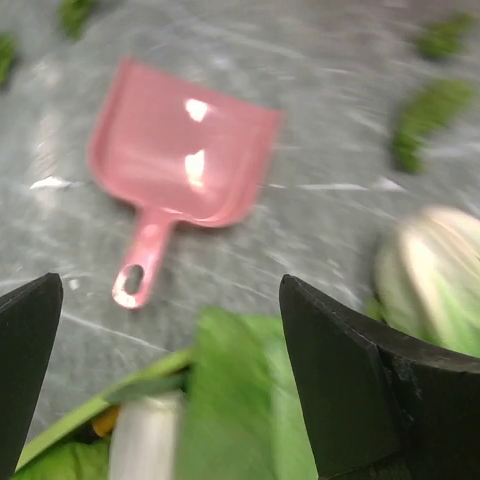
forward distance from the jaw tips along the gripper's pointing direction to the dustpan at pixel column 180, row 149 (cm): 19.8
